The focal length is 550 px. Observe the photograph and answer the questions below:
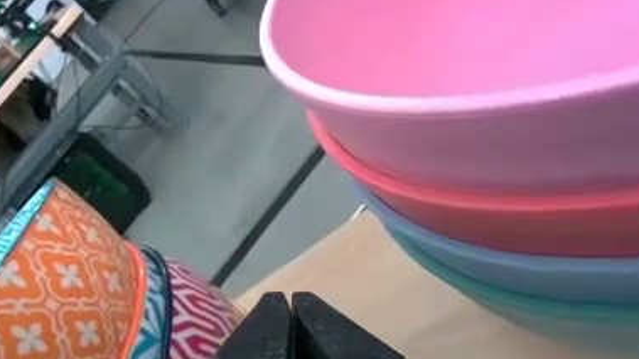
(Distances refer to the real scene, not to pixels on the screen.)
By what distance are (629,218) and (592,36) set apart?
0.407ft

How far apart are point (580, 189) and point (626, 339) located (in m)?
0.048

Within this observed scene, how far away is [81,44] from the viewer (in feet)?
7.206

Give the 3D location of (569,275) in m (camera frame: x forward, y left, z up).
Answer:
(0.110, -0.047, -0.019)

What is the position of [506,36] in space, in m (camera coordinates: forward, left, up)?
(0.198, -0.062, 0.048)

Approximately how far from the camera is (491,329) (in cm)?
20.3

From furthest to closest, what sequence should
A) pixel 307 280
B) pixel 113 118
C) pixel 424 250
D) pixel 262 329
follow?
pixel 113 118 > pixel 307 280 > pixel 424 250 > pixel 262 329

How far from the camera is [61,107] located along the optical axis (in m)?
2.300

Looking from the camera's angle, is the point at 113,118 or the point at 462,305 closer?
the point at 462,305

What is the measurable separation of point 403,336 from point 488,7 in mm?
124

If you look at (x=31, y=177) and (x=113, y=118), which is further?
(x=113, y=118)

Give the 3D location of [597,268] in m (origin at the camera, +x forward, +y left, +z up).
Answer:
(0.107, -0.050, -0.017)

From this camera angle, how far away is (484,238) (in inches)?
4.54

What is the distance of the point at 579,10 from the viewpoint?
0.202 m

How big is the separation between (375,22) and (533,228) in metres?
0.095

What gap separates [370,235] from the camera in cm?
26.4

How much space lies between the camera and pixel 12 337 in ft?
0.336

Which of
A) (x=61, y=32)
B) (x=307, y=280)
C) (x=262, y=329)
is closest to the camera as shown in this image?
(x=262, y=329)

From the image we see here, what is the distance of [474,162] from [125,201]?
2.324 m

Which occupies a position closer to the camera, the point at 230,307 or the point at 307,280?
the point at 230,307

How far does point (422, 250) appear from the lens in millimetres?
133

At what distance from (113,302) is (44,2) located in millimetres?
2502

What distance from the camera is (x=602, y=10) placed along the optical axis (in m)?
0.202
